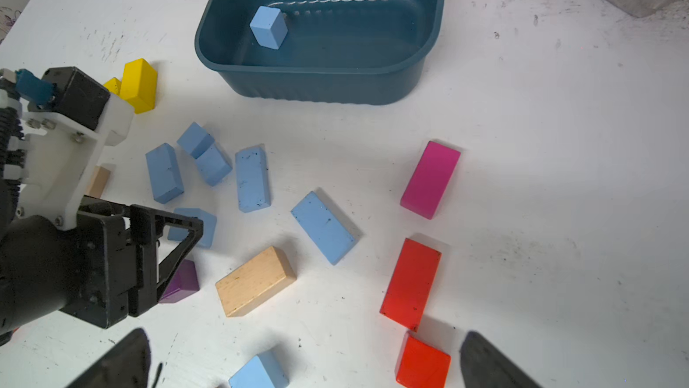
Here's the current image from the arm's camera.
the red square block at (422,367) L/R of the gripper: right
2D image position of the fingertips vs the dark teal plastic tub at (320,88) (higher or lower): lower
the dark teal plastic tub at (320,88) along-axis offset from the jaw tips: 235 millimetres
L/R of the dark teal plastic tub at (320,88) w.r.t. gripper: right
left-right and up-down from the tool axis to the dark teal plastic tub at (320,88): right by 13 millimetres, up by 33 millimetres
